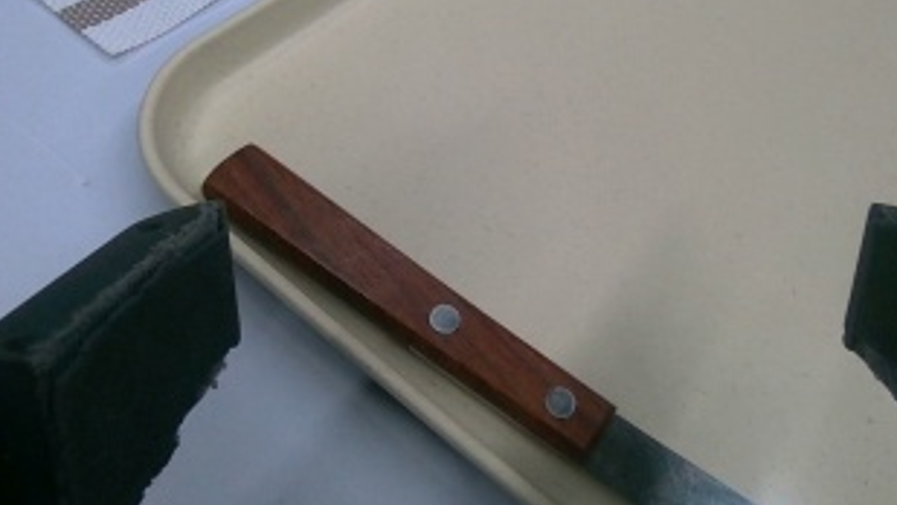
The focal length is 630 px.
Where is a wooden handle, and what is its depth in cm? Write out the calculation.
Pixel: (303, 227)
Edge pixels: (219, 166), (595, 439)
Size in the image = sqrt((595 - 219)^2 + (439 - 166)^2) = 465 px
Physical size ≈ 9.7 cm
Depth = focal length * physical size / size in the image = 630 * 9.7 / 465 = 13.1 cm
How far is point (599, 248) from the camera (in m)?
0.15
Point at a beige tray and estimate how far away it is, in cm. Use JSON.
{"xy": [701, 39], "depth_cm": 20.3}
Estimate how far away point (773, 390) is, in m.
0.14
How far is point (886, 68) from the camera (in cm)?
20.8
